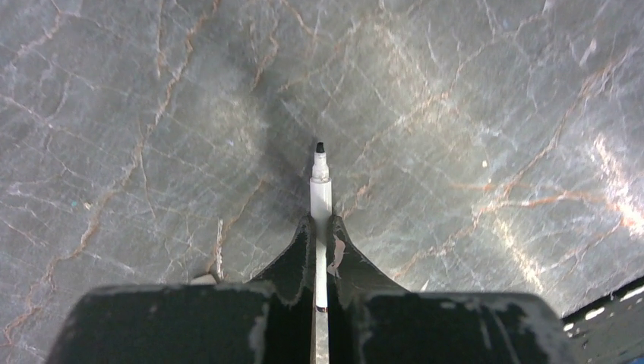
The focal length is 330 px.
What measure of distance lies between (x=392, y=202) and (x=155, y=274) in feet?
0.39

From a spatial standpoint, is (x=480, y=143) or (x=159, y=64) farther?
(x=480, y=143)

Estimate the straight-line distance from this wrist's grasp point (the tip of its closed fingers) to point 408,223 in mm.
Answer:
41

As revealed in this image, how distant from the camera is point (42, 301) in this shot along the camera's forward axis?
6.23 inches

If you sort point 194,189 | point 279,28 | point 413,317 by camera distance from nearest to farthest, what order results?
point 413,317 < point 279,28 < point 194,189

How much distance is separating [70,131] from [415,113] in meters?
0.14

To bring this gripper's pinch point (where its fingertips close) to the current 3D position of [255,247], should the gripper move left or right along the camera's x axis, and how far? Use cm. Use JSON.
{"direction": "left", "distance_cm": 3.2}

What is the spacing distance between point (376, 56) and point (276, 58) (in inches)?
1.48

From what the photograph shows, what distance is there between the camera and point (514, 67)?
0.13m

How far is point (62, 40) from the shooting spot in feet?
0.38

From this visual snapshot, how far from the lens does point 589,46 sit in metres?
0.13

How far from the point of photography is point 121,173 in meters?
0.14

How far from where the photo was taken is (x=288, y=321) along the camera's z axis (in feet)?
0.15

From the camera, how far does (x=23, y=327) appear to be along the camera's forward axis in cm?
16.4

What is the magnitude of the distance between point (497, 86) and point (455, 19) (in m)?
0.03

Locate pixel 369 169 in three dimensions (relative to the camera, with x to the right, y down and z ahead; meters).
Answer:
(0.018, -0.006, 0.143)

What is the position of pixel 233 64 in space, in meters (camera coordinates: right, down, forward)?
(-0.035, -0.044, 0.122)

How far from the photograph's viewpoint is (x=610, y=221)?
0.16m

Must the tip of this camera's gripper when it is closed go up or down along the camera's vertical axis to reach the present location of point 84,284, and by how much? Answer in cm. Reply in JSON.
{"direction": "down", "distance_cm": 3.0}

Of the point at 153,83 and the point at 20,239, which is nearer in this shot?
the point at 153,83

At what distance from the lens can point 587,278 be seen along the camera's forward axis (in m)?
0.18

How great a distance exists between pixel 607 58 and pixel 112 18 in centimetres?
18.9

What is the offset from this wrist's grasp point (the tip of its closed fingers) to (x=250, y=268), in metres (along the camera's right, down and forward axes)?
(-0.035, 0.023, 0.010)

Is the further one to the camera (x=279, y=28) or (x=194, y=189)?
(x=194, y=189)

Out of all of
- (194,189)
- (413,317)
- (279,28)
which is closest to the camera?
(413,317)

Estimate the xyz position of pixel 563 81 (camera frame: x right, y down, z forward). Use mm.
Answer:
(97, -42, 134)

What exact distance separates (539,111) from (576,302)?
0.12m
